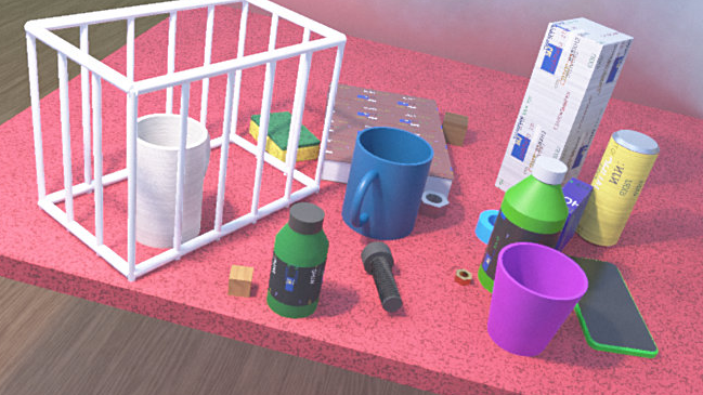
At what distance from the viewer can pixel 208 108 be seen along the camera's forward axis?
36.86 inches

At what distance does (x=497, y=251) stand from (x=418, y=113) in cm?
34.6

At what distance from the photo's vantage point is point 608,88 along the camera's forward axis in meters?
0.810

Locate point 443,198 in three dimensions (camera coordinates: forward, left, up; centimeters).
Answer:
(80.9, -10.9, -0.1)

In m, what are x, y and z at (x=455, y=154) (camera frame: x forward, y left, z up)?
(0.953, -0.145, 0.060)

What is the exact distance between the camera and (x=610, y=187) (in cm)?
77.1

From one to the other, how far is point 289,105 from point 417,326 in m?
0.462

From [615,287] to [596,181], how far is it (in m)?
0.128

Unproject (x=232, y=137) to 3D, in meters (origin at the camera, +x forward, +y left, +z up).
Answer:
(0.859, 0.149, 0.075)

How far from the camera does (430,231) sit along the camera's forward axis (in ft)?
2.546

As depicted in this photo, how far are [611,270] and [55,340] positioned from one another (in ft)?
3.669

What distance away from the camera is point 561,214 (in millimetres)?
648

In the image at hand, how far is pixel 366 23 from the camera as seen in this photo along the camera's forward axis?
128.2cm

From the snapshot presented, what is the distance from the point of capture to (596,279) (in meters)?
0.737

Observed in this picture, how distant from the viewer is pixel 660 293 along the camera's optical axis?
2.464 feet

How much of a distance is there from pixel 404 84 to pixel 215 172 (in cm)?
44.7

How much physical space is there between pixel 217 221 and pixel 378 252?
16.3 cm

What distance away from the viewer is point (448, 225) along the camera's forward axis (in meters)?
0.793
